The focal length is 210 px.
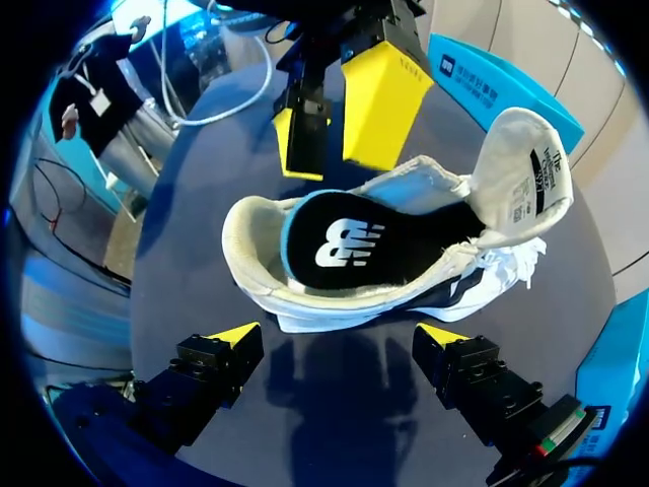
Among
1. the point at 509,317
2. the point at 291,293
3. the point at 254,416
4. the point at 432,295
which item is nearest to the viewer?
the point at 291,293

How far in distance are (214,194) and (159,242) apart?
10.9cm

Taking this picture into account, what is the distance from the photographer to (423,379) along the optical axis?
0.528 ft

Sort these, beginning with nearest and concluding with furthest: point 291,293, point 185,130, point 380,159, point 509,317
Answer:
point 380,159
point 291,293
point 509,317
point 185,130

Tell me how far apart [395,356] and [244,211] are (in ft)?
0.555

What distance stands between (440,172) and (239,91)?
1.782 ft

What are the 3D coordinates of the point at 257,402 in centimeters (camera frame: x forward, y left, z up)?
(15.4, 7.8, -14.5)

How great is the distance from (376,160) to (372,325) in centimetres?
15.3

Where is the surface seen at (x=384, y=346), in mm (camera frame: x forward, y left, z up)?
(176, -41, -87)

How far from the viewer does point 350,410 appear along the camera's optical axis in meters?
0.153

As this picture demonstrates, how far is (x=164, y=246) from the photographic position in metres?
0.220

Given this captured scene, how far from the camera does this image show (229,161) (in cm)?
27.2

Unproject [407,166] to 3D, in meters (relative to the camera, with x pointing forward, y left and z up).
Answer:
(0.110, -0.038, 0.047)

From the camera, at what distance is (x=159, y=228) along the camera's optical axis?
232 millimetres

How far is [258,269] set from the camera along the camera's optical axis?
9.5 centimetres

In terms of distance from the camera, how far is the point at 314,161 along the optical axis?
9.1cm

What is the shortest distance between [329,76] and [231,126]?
0.265m

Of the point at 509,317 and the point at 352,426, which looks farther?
the point at 509,317

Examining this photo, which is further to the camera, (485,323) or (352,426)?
(485,323)

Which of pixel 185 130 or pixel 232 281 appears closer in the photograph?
pixel 232 281

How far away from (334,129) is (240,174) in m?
0.154

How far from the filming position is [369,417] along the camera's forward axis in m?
0.149

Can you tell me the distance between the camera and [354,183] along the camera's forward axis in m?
0.246
